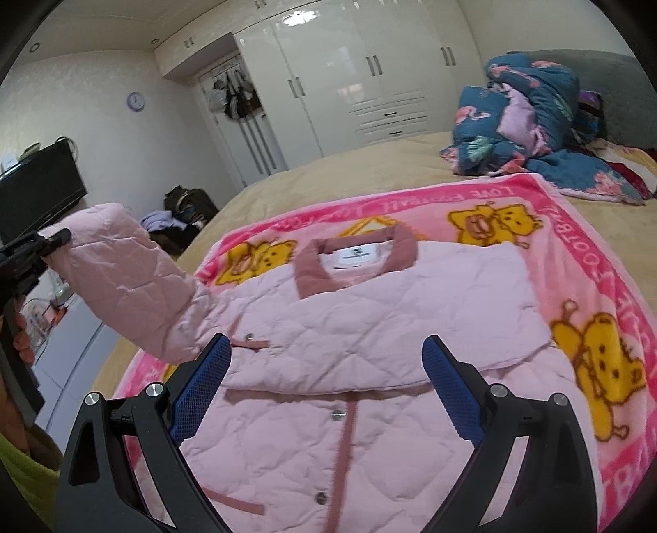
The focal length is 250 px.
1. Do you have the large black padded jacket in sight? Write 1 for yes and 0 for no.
0
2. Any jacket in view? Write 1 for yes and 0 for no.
1
